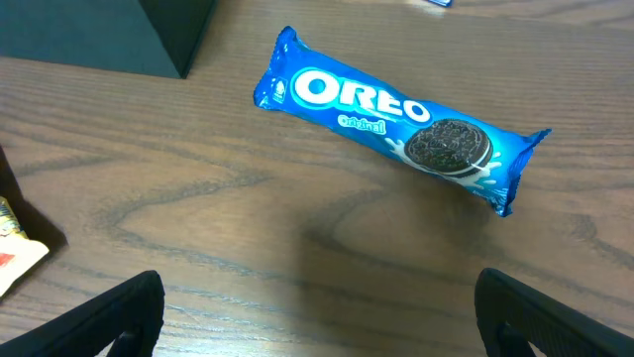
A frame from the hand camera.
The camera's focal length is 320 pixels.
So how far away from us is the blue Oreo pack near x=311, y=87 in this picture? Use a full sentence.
The blue Oreo pack near x=311, y=87 appears at a camera distance of 206 mm.
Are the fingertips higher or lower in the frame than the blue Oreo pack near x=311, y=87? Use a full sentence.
The fingertips are lower in the frame.
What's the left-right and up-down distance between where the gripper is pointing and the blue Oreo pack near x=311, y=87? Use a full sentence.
The gripper is lined up with the blue Oreo pack near x=311, y=87 once it moves 3 mm left and 38 mm up.
